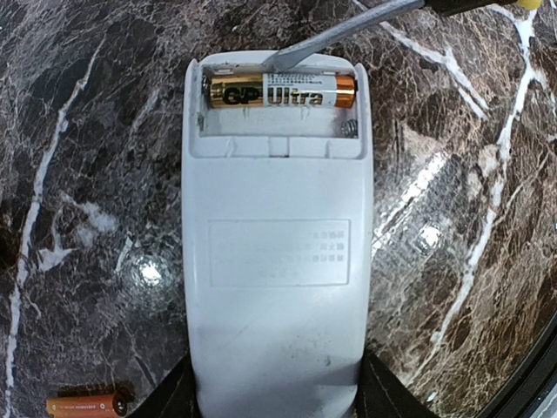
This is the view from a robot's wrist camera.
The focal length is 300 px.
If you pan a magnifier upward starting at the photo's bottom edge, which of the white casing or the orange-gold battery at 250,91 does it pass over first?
the white casing
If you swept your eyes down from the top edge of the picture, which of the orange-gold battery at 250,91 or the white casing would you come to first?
the orange-gold battery
